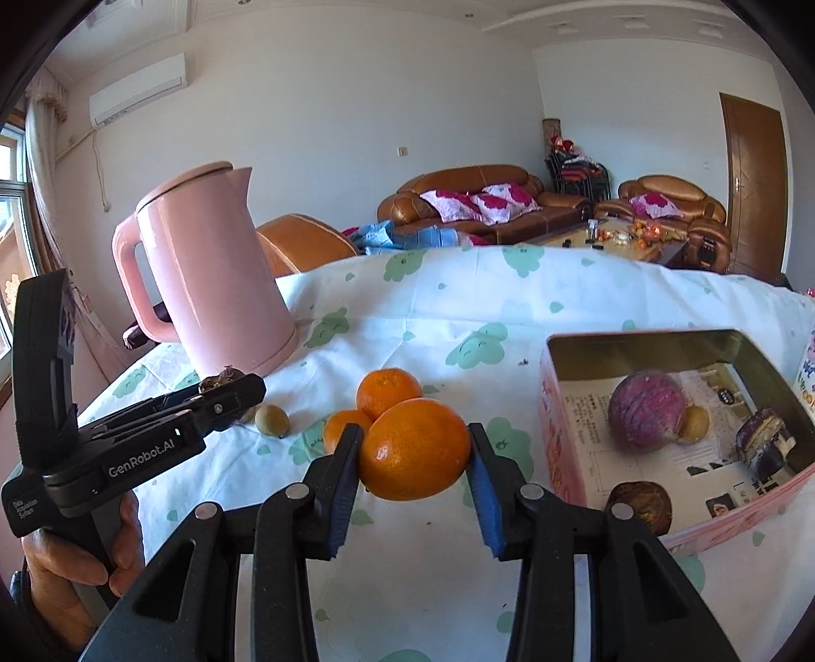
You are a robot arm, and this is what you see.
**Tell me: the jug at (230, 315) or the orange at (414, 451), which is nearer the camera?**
orange

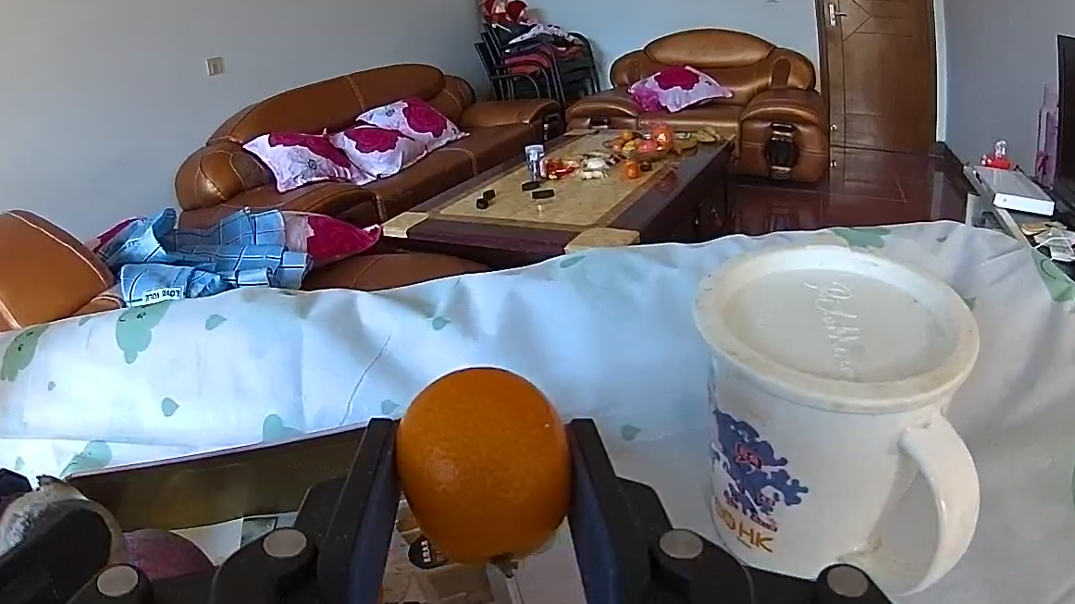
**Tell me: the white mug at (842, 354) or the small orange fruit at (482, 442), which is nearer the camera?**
small orange fruit

